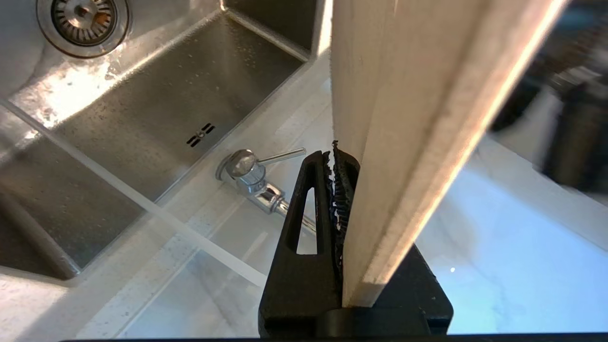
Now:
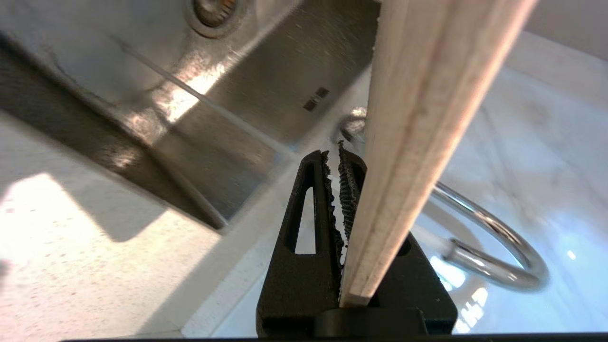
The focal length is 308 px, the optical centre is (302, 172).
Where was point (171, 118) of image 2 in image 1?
[19, 142]
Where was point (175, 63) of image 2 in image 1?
[27, 82]
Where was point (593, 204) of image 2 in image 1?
[443, 242]
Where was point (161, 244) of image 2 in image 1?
out of view
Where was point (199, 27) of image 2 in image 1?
[63, 44]
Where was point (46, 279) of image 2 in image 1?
out of view
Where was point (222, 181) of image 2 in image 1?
[80, 221]
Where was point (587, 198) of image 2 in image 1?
[439, 238]
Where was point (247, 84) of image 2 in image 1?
[125, 112]
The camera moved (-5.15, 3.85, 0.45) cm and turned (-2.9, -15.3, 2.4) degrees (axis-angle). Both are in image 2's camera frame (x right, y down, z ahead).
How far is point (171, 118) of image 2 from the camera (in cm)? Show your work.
Same point in image 1: (19, 142)
Lens distortion: small
Without the rotation = (19, 142) rotated by (2.9, 15.3, -2.4) degrees = (141, 141)
Disparity in x = 141 − 171 = -30 px
Pixels from centre = 141 − 302 = -161 px
Depth = (focal length × move right − pixels from centre × move ahead) / disparity = (308 × (-5.15) − (-161) × 0.45) / (-30) = (-1586.2 − (-72.45)) / (-30) = -1513.75 / (-30) = 50.5 cm
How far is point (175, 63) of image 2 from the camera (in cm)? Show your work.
Same point in image 1: (27, 82)
Lens distortion: small
Without the rotation = (27, 82) rotated by (2.9, 15.3, -2.4) degrees = (143, 90)
Disparity in x = 143 − 175 = -32 px
Pixels from centre = 143 − 302 = -159 px
Depth = (focal length × move right − pixels from centre × move ahead) / disparity = (308 × (-5.15) − (-159) × 0.45) / (-32) = (-1586.2 − (-71.55)) / (-32) = -1514.65 / (-32) = 47.3 cm
